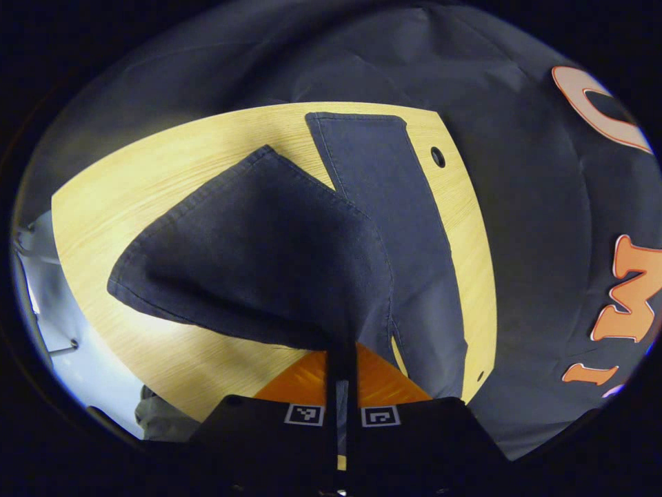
Please tell me whether the surface at column 447, row 312 or the surface at column 316, row 212 is farther from the camera. Format: JSON
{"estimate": "surface at column 447, row 312"}
Compute the depth difference, the surface at column 371, row 176 minus the surface at column 319, row 205. Use centimeters. Format: JSON
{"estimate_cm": 7.0}
i need the depth for the surface at column 455, row 293
Use centimeters. Format: JSON
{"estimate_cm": 43.5}
Tell me the distance from the viewpoint to the surface at column 216, row 315. Use centimeters. Format: JSON
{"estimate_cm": 17.4}
For this image, determine the depth of the surface at column 381, row 398. Use centimeters. Format: JSON
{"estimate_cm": 7.2}
What is the distance between the surface at column 381, row 398 and the surface at column 371, row 176, measured point to point? Use centimeters. Format: JSON
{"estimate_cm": 32.4}
Report the point-to-point distance between the surface at column 319, row 205 and the surface at column 447, row 312. Use centimeters. Format: JSON
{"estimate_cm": 37.5}
